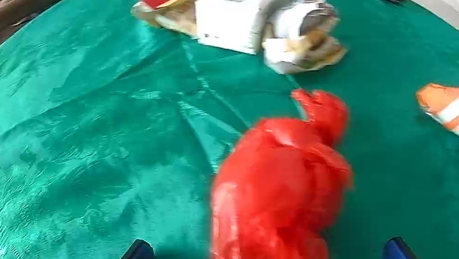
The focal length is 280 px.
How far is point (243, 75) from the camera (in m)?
0.186
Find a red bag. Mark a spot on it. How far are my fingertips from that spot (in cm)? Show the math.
Where the fingertips would meet: at (268, 240), depth ~ 13.1 cm
Red bag: at (278, 189), depth ~ 9.2 cm
Ahead = object depth - fingertip depth = 9.2 - 13.1 = -3.9 cm
Right of the fingertips ~ 0.3 cm
Down from the fingertips ~ -2.7 cm
Total distance = sqrt(ahead**2 + right**2 + down**2) = sqrt((-3.9)**2 + 0.3**2 + (-2.7)**2) = 4.8 cm
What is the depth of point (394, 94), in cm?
19.0
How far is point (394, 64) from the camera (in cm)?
21.6
